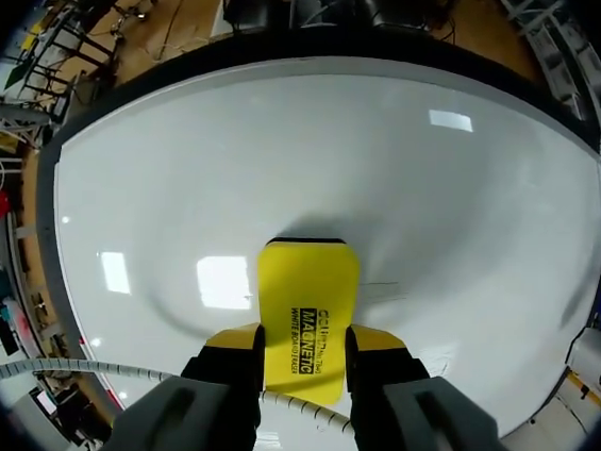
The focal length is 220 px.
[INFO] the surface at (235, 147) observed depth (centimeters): 13.5
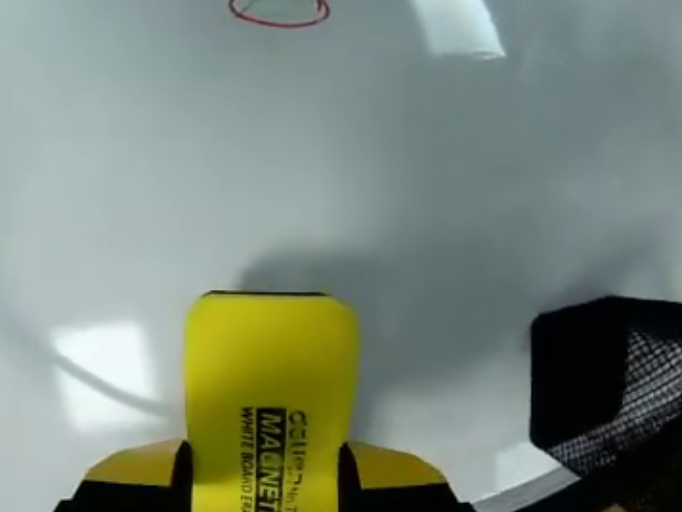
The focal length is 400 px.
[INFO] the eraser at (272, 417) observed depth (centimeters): 10.8
